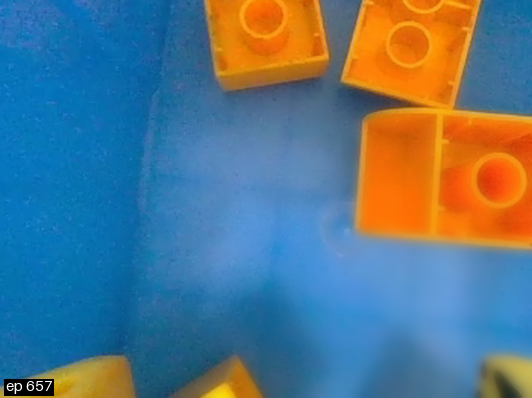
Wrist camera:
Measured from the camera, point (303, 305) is 18.1 centimetres away.
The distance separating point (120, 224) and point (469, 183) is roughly 9.2 centimetres.
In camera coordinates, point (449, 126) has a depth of 14.4 centimetres.
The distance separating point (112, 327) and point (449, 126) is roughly 10.5 centimetres.
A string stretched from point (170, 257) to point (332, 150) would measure 5.9 centimetres.
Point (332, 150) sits 18.3 centimetres from the camera.
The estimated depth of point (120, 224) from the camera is 16.5 centimetres.
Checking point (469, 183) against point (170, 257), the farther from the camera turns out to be point (170, 257).
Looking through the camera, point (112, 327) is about 16.9 centimetres away.
